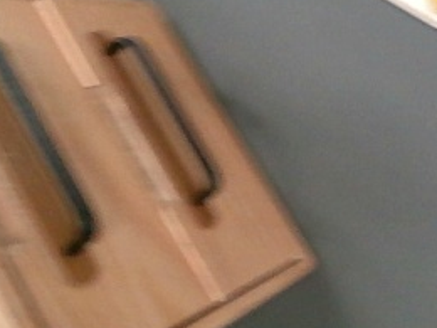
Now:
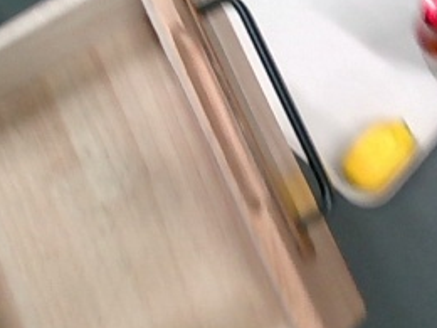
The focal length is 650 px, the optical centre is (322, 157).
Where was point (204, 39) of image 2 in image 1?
moved
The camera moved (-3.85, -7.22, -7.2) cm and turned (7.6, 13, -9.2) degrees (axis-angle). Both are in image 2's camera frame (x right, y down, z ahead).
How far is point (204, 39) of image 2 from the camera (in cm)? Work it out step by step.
Match in image 1: it moved, so can't triangulate
Depth by eye ≈ 38.8 cm
